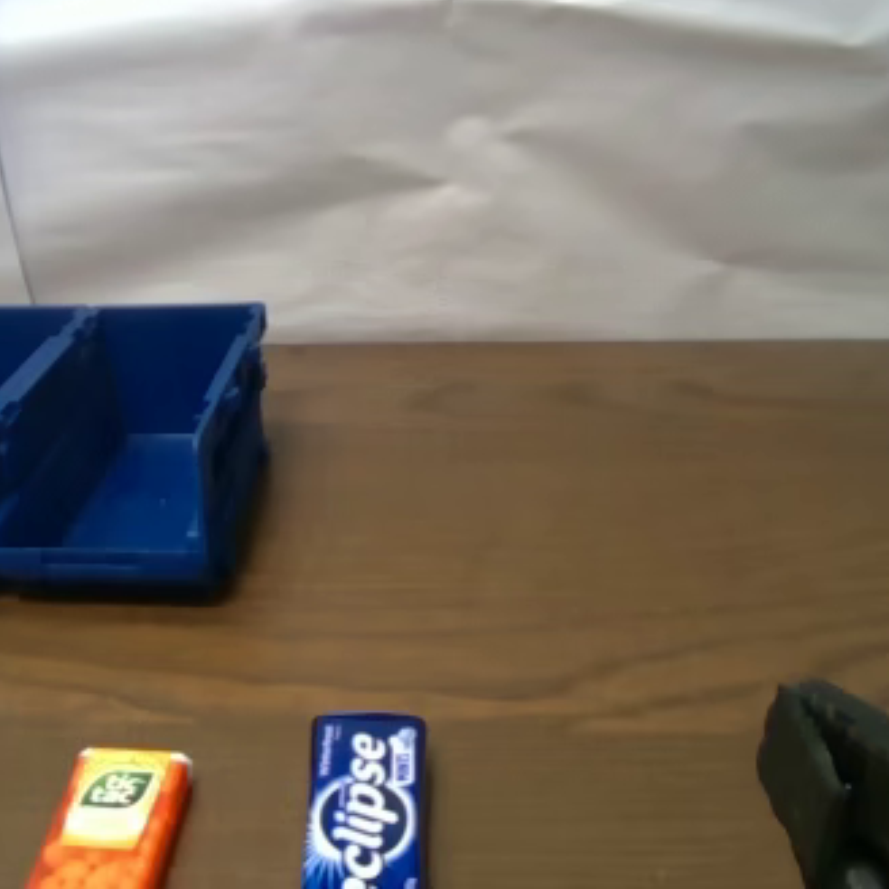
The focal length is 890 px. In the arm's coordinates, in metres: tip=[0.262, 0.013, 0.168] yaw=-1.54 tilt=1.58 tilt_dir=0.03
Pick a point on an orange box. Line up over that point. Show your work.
Orange box: at (115, 822)
Where the gripper would land: below the image
Offset right in the image ≈ -0.086 m
Offset up in the image ≈ 0.107 m
Image right, in the arm's axes = (cos(yaw), sin(yaw)) = (cos(-1.54), sin(-1.54)) = (0.031, -1.000)
Image up, in the arm's axes = (-sin(yaw), cos(yaw)) = (1.000, 0.031)
Move = offset right * image right + offset up * image up = -0.086 * (0.031, -1.000) + 0.107 * (1.000, 0.031) = (0.104, 0.089) m
Target = tip + move = (0.262, 0.013) + (0.104, 0.089) = (0.366, 0.102) m
Length of the move = sqrt(0.104^2 + 0.089^2) = 0.137 m
Lined up to begin with (within 0.02 m)? 0.137 >= 0.02, so no
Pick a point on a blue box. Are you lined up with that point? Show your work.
Blue box: at (369, 743)
Where the gripper would land: below the image
Offset right in the image ≈ -0.007 m
Offset up in the image ≈ 0.130 m
Image right, in the arm's axes = (cos(yaw), sin(yaw)) = (cos(-1.54), sin(-1.54)) = (0.031, -1.000)
Image up, in the arm's axes = (-sin(yaw), cos(yaw)) = (1.000, 0.031)
Move = offset right * image right + offset up * image up = -0.007 * (0.031, -1.000) + 0.130 * (1.000, 0.031) = (0.130, 0.011) m
Target = tip + move = (0.262, 0.013) + (0.130, 0.011) = (0.392, 0.024) m
Length of the move = sqrt(0.130^2 + 0.011^2) = 0.130 m
Lined up (within 0.02 m)? 0.130 >= 0.02, so no
